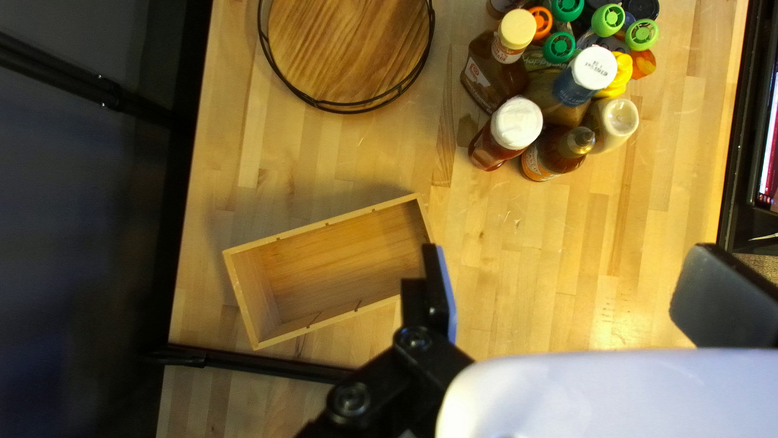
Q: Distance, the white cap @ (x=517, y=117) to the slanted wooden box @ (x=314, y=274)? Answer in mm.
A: About 344 millimetres.
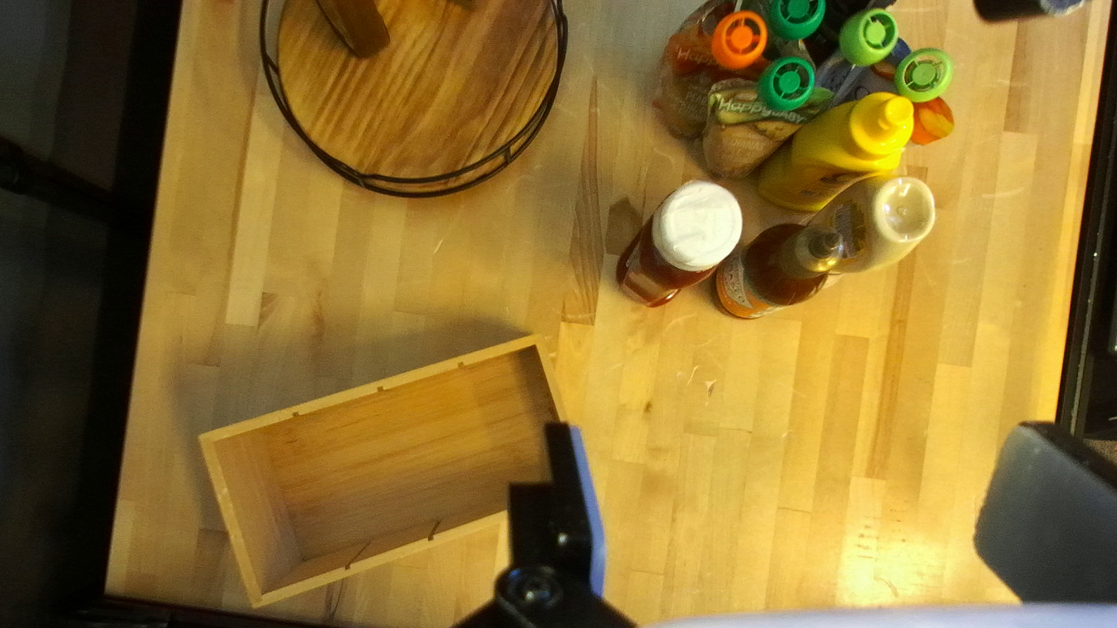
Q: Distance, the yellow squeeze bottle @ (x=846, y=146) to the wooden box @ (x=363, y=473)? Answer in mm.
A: About 429 millimetres.
